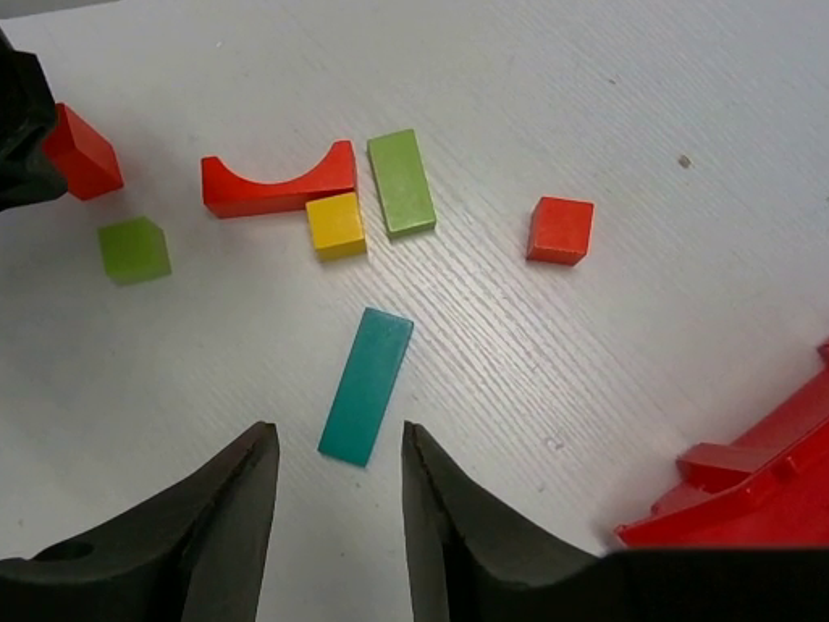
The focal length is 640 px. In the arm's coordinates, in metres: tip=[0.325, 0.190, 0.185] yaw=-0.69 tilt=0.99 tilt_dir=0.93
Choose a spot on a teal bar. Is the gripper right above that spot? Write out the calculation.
Teal bar: pixel (356, 414)
Where the gripper would land: (377, 437)
Gap right in the image ≈ -0.010 m
Gap up in the image ≈ 0.012 m
Image right, in the arm's axes = (cos(yaw), sin(yaw)) = (cos(-0.69), sin(-0.69)) = (0.771, -0.637)
Image up, in the arm's axes = (-sin(yaw), cos(yaw)) = (0.637, 0.771)
Move = gap right * image right + gap up * image up = -0.010 * (0.771, -0.637) + 0.012 * (0.637, 0.771) = (0.000, 0.016) m
New position = tip + move = (0.325, 0.190) + (0.000, 0.016) = (0.325, 0.206) m
Distance to move = sqrt(0.000^2 + 0.016^2) = 0.016 m
Lined up (within 0.02 m)? 0.016 < 0.02, so yes
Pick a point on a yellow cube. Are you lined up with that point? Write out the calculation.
Yellow cube: pixel (335, 217)
Where the gripper would land: (377, 437)
Gap right in the image ≈ -0.020 m
Gap up in the image ≈ 0.106 m
Image right, in the arm's axes = (cos(yaw), sin(yaw)) = (cos(-0.69), sin(-0.69)) = (0.771, -0.637)
Image up, in the arm's axes = (-sin(yaw), cos(yaw)) = (0.637, 0.771)
Move = gap right * image right + gap up * image up = -0.020 * (0.771, -0.637) + 0.106 * (0.637, 0.771) = (0.052, 0.094) m
New position = tip + move = (0.325, 0.190) + (0.052, 0.094) = (0.377, 0.284) m
Distance to move = sqrt(0.052^2 + 0.094^2) = 0.107 m
Lined up (within 0.02 m)? 0.107 >= 0.02, so no
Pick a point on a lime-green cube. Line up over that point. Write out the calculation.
Lime-green cube: pixel (133, 246)
Where the gripper would land: (377, 437)
Gap right in the image ≈ -0.120 m
Gap up in the image ≈ 0.093 m
Image right, in the arm's axes = (cos(yaw), sin(yaw)) = (cos(-0.69), sin(-0.69)) = (0.771, -0.637)
Image up, in the arm's axes = (-sin(yaw), cos(yaw)) = (0.637, 0.771)
Move = gap right * image right + gap up * image up = -0.120 * (0.771, -0.637) + 0.093 * (0.637, 0.771) = (-0.033, 0.148) m
New position = tip + move = (0.325, 0.190) + (-0.033, 0.148) = (0.292, 0.338) m
Distance to move = sqrt((-0.033)^2 + 0.148^2) = 0.152 m
Lined up to begin with (within 0.02 m)? 0.152 >= 0.02, so no
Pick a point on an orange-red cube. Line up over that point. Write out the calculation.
Orange-red cube: pixel (561, 225)
Where the gripper would land: (377, 437)
Gap right in the image ≈ 0.088 m
Gap up in the image ≈ 0.100 m
Image right, in the arm's axes = (cos(yaw), sin(yaw)) = (cos(-0.69), sin(-0.69)) = (0.771, -0.637)
Image up, in the arm's axes = (-sin(yaw), cos(yaw)) = (0.637, 0.771)
Move = gap right * image right + gap up * image up = 0.088 * (0.771, -0.637) + 0.100 * (0.637, 0.771) = (0.132, 0.021) m
New position = tip + move = (0.325, 0.190) + (0.132, 0.021) = (0.457, 0.211) m
Distance to move = sqrt(0.132^2 + 0.021^2) = 0.134 m
Lined up to begin with (within 0.02 m)? 0.134 >= 0.02, so no
